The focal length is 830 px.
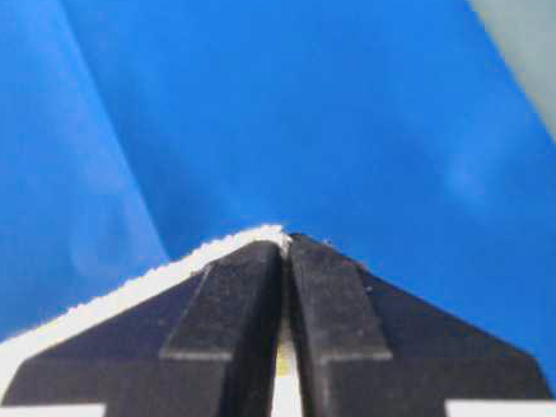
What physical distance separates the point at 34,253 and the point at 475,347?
23.5 centimetres

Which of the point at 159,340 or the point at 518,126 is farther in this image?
the point at 518,126

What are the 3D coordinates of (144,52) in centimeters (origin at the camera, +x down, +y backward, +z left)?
(-6.1, -32.8, 5.2)

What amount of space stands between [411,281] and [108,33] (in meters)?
0.154

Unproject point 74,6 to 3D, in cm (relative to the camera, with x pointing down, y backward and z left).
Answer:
(-8.1, -33.5, 8.2)

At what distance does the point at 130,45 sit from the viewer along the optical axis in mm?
329

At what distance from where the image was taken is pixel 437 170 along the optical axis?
309 mm

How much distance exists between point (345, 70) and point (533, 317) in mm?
118

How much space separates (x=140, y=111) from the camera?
0.318 metres

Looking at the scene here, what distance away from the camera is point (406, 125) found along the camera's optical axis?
31.6 cm

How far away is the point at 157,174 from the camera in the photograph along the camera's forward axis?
1.013 ft

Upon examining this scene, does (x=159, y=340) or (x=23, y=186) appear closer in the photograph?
(x=159, y=340)

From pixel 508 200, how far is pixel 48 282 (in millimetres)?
169

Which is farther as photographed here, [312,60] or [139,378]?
[312,60]

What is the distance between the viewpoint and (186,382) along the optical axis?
80mm

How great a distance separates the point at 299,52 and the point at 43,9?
0.104 meters

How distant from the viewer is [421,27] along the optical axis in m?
0.332

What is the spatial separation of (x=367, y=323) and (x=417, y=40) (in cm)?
25.0

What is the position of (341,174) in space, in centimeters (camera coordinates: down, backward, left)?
(-1.3, -30.9, -2.4)

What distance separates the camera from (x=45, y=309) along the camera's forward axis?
289 mm

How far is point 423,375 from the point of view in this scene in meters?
0.082
